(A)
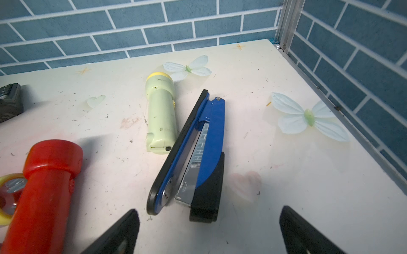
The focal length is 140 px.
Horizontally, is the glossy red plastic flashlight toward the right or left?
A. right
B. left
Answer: B
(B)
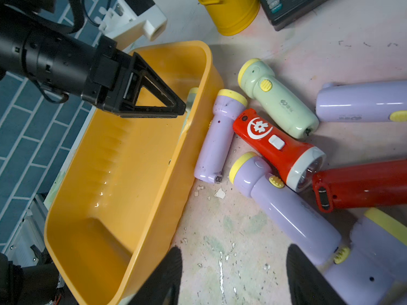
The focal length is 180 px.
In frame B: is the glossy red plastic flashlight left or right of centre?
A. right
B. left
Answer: A
